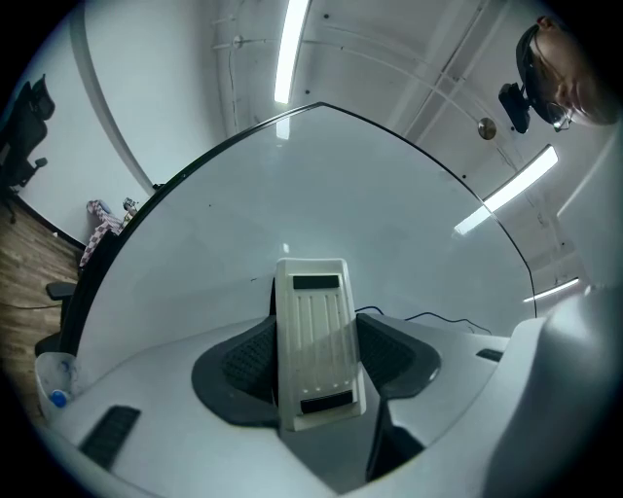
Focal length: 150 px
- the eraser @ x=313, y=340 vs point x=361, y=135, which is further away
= point x=361, y=135
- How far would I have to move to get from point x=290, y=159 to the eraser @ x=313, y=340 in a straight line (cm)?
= 22.2
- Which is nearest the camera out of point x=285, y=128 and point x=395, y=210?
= point x=395, y=210
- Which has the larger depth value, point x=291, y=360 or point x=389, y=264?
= point x=389, y=264
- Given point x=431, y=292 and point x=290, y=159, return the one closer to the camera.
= point x=431, y=292
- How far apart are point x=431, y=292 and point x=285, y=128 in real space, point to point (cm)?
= 35.8
